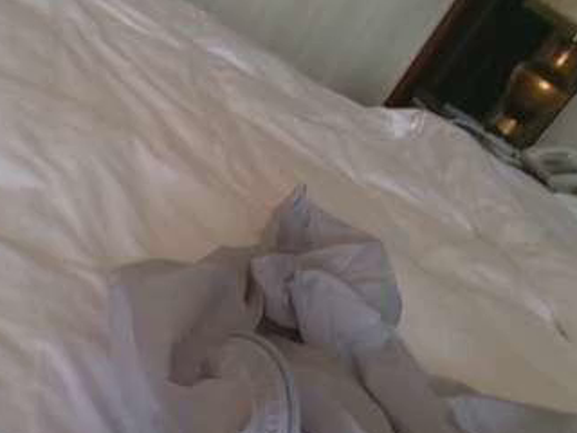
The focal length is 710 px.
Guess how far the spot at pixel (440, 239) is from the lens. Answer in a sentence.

The camera is 1.20 m from the spot at pixel (440, 239).

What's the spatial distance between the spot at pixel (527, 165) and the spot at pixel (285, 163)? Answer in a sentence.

I'd say 1.64 m.

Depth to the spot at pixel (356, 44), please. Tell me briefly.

Looks like 3.97 m.

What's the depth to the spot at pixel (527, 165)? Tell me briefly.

About 2.53 m.

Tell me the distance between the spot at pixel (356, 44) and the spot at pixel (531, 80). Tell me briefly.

About 1.38 m.

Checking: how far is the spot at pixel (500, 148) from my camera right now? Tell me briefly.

Somewhere near 2.59 m.

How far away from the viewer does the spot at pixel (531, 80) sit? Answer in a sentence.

The depth is 2.76 m.

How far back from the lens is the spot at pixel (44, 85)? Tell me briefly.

Looks like 0.82 m.

